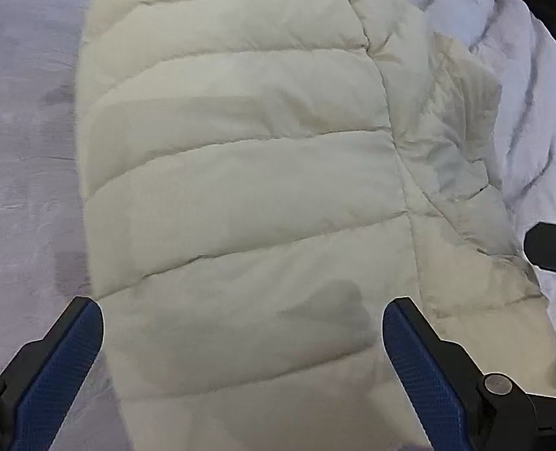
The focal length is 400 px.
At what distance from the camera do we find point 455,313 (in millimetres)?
138

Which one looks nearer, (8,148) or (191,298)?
(191,298)

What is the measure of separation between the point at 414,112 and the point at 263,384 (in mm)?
133

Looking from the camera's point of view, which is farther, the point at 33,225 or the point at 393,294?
the point at 33,225

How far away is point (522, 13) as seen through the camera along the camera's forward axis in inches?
16.00

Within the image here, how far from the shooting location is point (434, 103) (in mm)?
180

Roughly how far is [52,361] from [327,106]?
134 millimetres

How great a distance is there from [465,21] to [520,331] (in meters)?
0.380

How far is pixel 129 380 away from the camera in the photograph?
0.137 m

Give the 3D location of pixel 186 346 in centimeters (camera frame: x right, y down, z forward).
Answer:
(-3.1, 4.3, 13.3)

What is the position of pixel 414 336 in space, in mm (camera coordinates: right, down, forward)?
(35, 29, 96)

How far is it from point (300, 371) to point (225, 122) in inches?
3.78

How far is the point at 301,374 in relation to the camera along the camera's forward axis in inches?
5.14

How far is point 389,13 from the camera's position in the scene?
17.9 cm

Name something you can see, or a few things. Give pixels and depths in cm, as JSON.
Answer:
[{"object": "cream quilted puffer jacket", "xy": [252, 165], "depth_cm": 14.6}]

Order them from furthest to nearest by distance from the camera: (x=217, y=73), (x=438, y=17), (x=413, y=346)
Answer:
1. (x=438, y=17)
2. (x=217, y=73)
3. (x=413, y=346)

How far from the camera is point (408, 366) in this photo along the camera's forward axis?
9.7 cm

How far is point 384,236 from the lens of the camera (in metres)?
0.146
